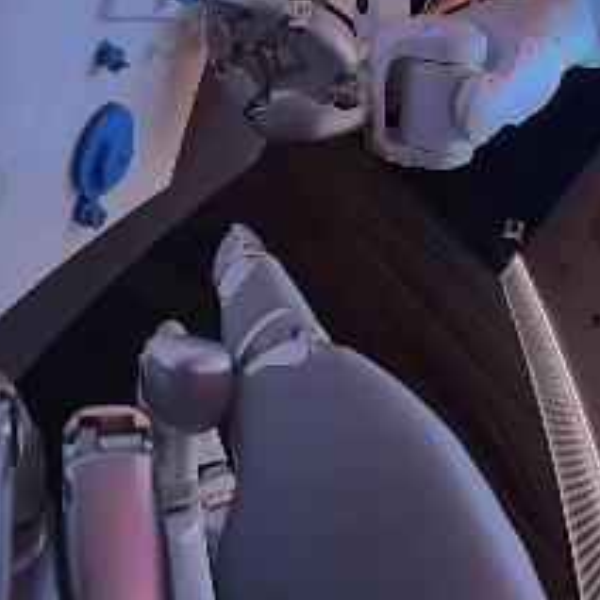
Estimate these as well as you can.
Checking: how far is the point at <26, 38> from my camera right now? Around 14.8 cm
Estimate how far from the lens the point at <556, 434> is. Around 166.9 cm
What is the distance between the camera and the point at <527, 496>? Around 132.0 cm
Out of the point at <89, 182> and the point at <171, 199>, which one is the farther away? The point at <171, 199>
